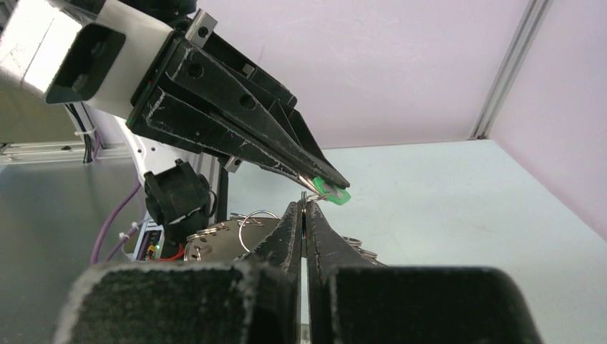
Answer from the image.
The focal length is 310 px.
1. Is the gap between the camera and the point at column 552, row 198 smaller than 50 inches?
yes
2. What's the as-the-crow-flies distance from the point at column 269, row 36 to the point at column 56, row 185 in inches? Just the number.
21.7
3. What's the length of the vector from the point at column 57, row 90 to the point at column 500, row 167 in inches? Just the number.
33.0
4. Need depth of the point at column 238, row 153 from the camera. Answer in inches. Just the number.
7.3
